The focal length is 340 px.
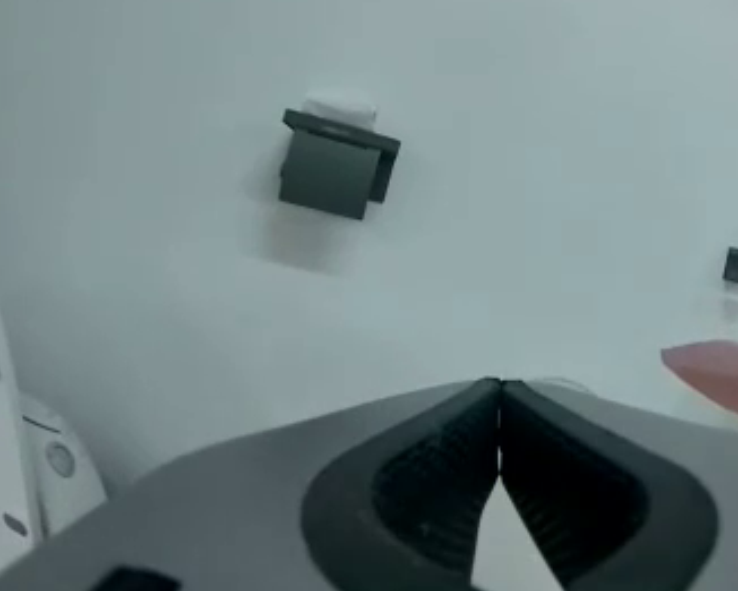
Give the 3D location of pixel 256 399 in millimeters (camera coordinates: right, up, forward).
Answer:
(-213, -195, 680)

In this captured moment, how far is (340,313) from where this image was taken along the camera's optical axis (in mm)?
635

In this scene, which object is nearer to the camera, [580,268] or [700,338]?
[580,268]

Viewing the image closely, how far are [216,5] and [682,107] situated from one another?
41.89 inches

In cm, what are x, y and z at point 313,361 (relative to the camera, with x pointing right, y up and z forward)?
(-10.1, -11.9, 65.9)

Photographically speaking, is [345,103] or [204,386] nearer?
[345,103]

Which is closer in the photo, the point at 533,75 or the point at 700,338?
the point at 533,75

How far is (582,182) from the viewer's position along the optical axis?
1.854ft

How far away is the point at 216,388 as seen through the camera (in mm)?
677

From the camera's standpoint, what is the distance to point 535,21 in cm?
48.1

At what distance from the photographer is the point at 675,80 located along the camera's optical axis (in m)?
0.49

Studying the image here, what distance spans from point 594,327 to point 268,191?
70.8 cm

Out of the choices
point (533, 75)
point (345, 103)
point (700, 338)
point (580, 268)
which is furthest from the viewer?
point (700, 338)

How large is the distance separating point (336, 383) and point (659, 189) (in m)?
0.82

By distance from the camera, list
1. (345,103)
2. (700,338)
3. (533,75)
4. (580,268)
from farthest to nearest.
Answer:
(700,338), (580,268), (533,75), (345,103)

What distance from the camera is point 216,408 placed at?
688mm

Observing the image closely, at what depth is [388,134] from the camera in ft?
1.82

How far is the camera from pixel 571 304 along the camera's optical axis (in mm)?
631

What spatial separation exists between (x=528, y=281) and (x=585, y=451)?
61.0 centimetres

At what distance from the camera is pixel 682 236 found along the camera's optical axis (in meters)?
0.59

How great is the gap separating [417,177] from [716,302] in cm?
91.2

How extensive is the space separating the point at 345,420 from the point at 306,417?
0.63 meters

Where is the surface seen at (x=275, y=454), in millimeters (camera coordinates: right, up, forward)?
(-22, -36, 81)
